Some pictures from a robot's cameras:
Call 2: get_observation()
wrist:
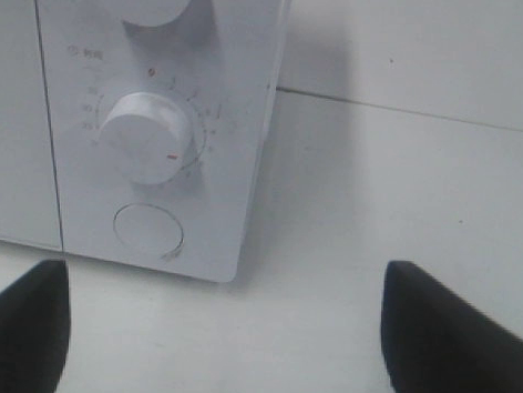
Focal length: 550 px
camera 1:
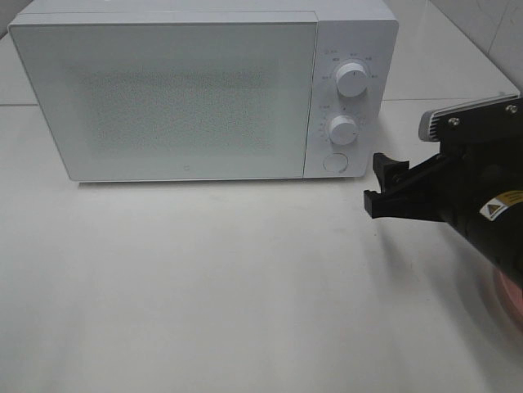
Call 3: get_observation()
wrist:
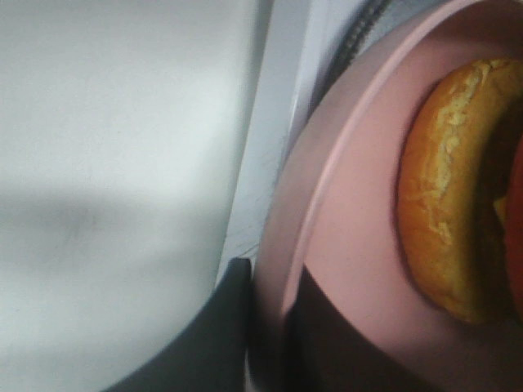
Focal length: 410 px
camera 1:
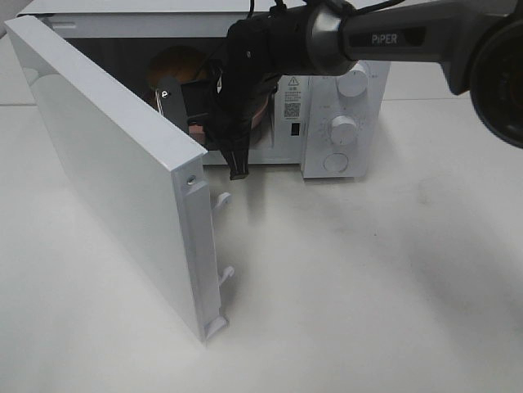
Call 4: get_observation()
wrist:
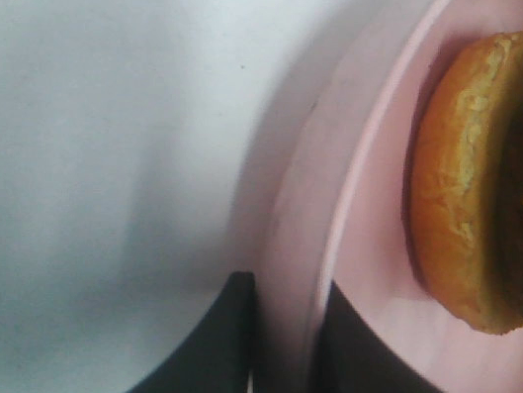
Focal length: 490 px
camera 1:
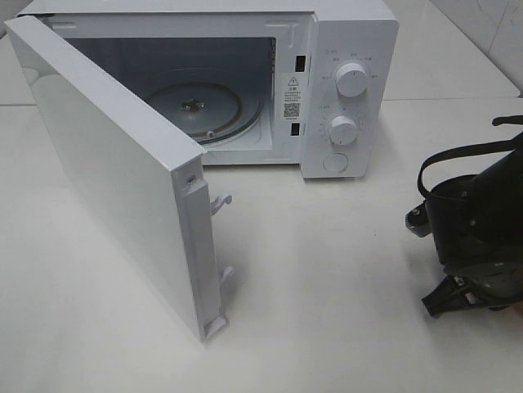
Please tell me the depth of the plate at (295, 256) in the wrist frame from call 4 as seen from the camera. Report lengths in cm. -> about 9.0 cm
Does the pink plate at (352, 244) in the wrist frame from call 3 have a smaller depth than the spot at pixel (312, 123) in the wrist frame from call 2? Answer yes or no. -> yes
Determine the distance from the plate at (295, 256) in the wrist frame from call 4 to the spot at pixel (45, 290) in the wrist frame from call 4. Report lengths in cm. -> about 5.0 cm
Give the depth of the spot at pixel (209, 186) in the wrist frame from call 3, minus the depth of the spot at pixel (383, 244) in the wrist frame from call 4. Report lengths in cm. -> 3.5 cm
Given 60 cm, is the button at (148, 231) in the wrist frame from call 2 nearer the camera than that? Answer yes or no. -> yes
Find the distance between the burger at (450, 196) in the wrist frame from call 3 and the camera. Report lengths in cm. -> about 13.7 cm
